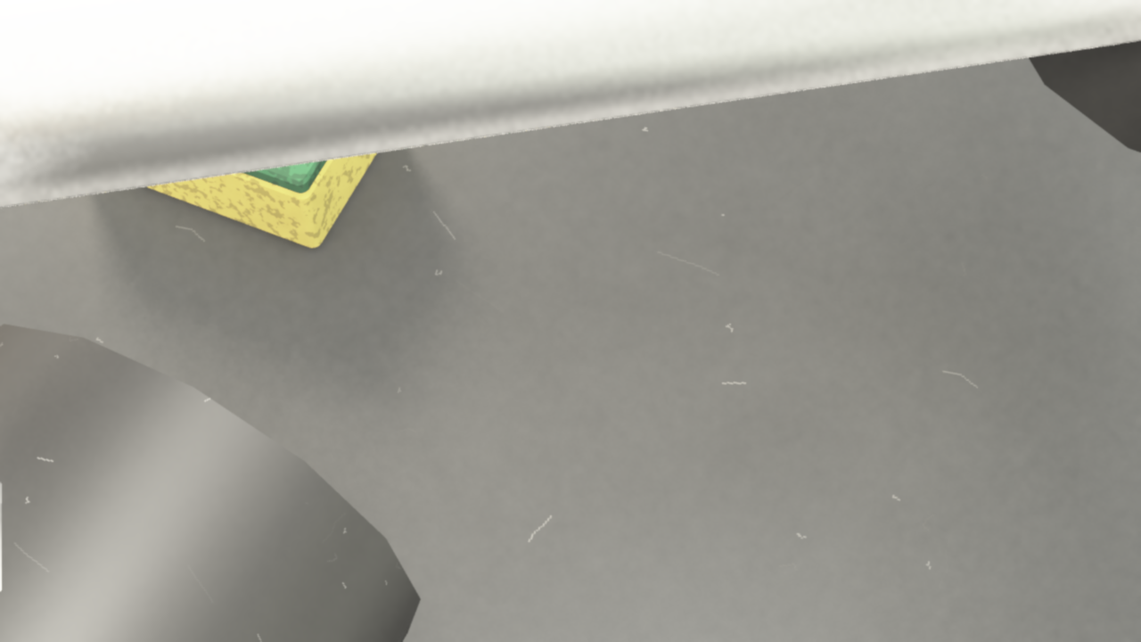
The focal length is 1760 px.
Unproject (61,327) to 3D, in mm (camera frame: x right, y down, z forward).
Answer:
(-154, 2, 535)

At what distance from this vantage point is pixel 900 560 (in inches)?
19.45

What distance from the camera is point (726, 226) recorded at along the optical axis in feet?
1.82

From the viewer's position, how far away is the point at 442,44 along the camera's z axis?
0.800 ft

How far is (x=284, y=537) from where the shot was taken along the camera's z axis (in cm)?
27.1

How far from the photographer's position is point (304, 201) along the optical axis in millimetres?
527

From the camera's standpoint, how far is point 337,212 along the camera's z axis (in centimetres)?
55.3

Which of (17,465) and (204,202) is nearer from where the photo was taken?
(17,465)

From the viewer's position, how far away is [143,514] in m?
0.26

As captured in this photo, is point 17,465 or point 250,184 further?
point 250,184

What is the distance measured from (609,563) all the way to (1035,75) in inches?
8.97

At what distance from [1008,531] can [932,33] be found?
10.11 inches

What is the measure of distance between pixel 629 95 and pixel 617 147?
1.003ft

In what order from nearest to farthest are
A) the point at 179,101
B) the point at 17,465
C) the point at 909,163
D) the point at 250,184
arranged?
the point at 179,101, the point at 17,465, the point at 250,184, the point at 909,163

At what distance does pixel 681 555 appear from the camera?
1.623ft

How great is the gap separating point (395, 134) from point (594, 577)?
25.6cm

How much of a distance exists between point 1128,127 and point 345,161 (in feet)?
0.91

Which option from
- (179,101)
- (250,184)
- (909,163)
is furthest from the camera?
(909,163)

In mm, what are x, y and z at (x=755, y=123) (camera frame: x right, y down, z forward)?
(61, -65, 576)

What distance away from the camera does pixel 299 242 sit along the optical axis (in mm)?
548

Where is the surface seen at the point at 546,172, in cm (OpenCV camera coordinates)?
(-0.8, -4.8, 56.6)

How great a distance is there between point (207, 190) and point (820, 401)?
0.20 m

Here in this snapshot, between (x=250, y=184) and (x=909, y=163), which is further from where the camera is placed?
(x=909, y=163)
